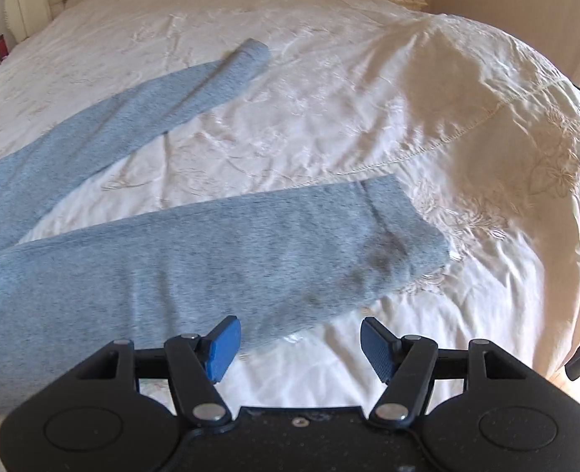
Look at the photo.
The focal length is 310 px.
[INFO] farther object (pixel (338,168) | pixel (155,286)): pixel (338,168)
[INFO] Euclidean distance pixel (325,342) to pixel (338,168): 0.220 m
[INFO] pixel (209,264) depth estimate: 0.295 m
[INFO] measured depth of pixel (524,220): 0.316 m
[INFO] depth order pixel (325,342) vs pixel (493,211) - farther: pixel (493,211)
[INFO] point-to-point distance pixel (493,211)–pixel (155,286): 0.401 m
[INFO] distance from pixel (524,220) to pixel (386,246): 0.202 m
[INFO] pixel (386,246) camera depth: 0.311 m
